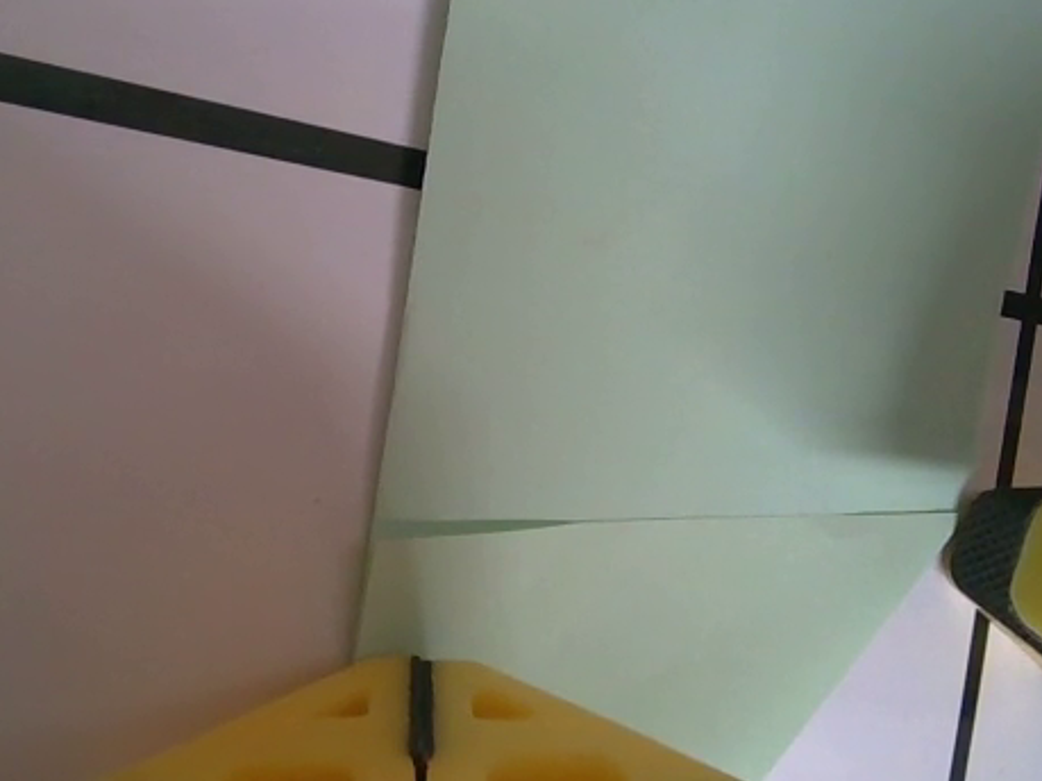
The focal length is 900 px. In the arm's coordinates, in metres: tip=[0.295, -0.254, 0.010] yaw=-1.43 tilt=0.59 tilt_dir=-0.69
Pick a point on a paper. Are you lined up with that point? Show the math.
Paper: at (754, 64)
Where the gripper would land: (409, 693)
Offset right in the image ≈ 0.045 m
Offset up in the image ≈ 0.071 m
Image right, in the arm's axes = (cos(yaw), sin(yaw)) = (cos(-1.43), sin(-1.43)) = (0.140, -0.990)
Image up, in the arm's axes = (-sin(yaw), cos(yaw)) = (0.990, 0.140)
Move = offset right × image right + offset up × image up = 0.045 × (0.140, -0.990) + 0.071 × (0.990, 0.140) = (0.077, -0.035) m
Target = tip + move = (0.295, -0.254) + (0.077, -0.035) = (0.372, -0.289) m
Distance to move = √(0.077² + (-0.035)²) = 0.085 m
Lined up (within 0.02 m)? 0.085 ≥ 0.02, so no
